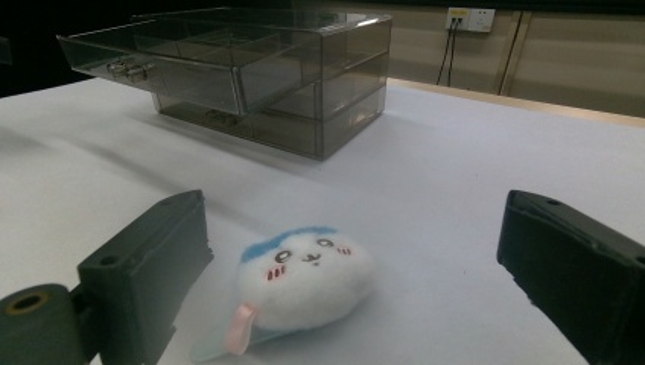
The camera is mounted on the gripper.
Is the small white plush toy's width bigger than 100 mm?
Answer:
No.
